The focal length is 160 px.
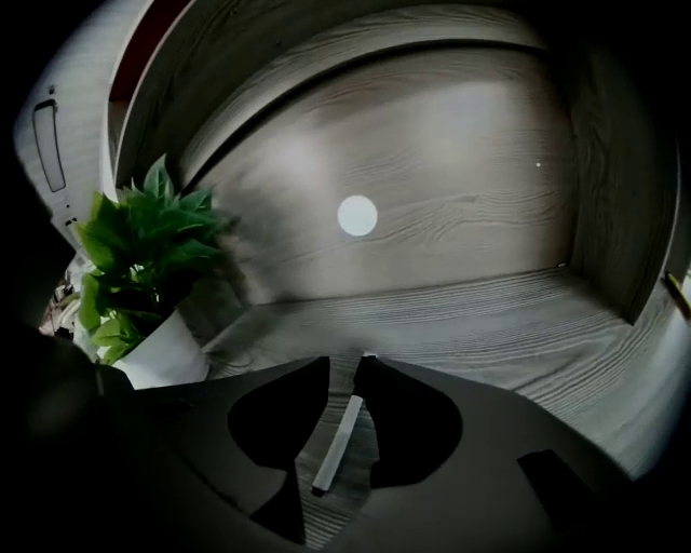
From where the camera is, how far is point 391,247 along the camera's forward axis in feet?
0.633

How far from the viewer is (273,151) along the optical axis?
16.9 centimetres

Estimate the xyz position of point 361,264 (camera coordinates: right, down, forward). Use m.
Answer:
(0.021, -0.015, 0.215)

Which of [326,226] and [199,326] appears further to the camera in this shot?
[199,326]

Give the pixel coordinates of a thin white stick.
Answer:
(338, 441)

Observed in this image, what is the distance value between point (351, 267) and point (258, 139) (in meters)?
0.216

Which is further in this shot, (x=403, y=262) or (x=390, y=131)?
(x=403, y=262)

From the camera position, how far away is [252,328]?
24.7 cm

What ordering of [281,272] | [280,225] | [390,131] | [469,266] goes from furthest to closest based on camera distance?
[281,272] > [280,225] > [469,266] > [390,131]

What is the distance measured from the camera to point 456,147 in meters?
0.119

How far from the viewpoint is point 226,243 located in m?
0.268

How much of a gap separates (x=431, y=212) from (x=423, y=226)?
0.018 metres

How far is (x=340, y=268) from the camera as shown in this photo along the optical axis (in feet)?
0.744

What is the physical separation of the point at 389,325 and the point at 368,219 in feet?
0.400

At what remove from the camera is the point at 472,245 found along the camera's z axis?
0.161 meters

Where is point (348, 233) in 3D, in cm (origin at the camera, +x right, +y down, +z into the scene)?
(0.4, -5.2, 20.0)

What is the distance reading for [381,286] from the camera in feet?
0.728

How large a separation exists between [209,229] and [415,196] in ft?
0.782
